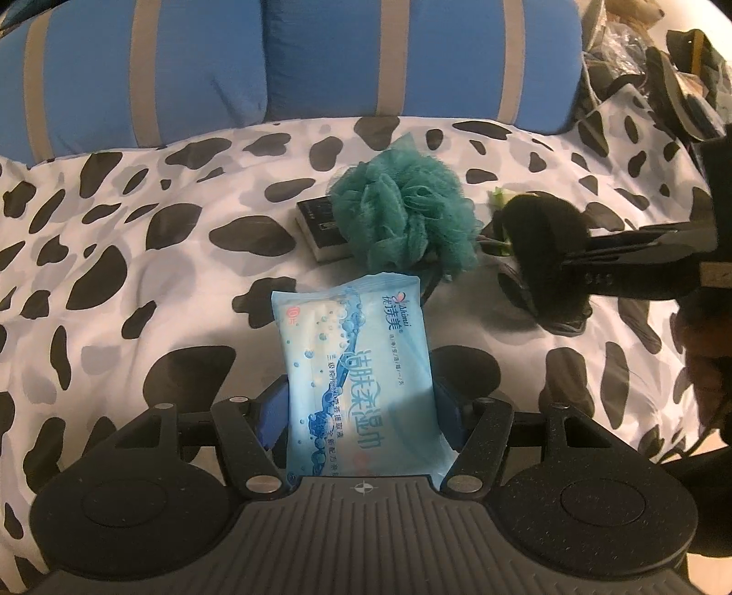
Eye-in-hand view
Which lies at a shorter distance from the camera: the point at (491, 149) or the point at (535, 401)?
Should be the point at (535, 401).

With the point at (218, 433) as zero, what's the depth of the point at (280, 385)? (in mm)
The point at (280, 385) is farther by 53 millimeters.

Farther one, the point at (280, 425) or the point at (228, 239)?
The point at (228, 239) is further away.

